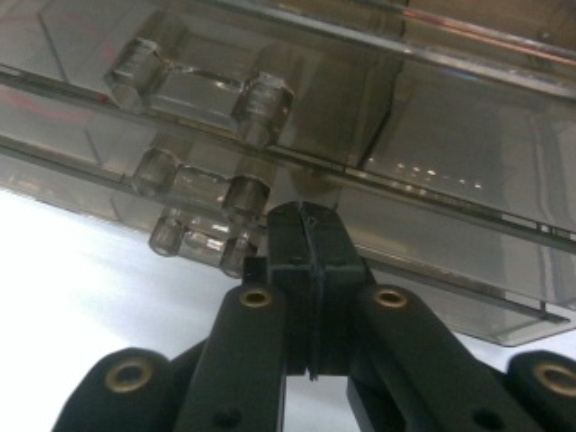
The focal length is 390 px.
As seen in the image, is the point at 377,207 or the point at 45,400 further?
the point at 45,400

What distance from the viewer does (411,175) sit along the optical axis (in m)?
0.09

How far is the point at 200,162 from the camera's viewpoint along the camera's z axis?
0.334ft

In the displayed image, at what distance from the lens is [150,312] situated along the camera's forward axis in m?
0.14

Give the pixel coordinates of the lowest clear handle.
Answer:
[206,245]

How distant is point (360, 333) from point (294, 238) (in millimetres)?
24

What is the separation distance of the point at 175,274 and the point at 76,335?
0.04 meters

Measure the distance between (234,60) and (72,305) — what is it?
4.34 inches

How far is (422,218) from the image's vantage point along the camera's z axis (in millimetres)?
99

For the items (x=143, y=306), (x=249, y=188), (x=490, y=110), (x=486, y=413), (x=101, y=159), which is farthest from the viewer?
(x=143, y=306)

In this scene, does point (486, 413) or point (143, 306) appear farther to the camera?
point (143, 306)

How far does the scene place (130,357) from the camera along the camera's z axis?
0.06 metres

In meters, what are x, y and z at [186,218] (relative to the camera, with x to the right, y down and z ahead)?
(-0.033, 0.001, 0.126)

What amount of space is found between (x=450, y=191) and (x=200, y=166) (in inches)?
2.42

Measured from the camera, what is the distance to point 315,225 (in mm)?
87

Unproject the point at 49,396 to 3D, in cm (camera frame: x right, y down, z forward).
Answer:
(-7.7, 5.9, 12.1)

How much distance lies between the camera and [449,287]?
0.400 feet

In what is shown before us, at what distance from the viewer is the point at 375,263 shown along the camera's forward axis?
4.14 inches
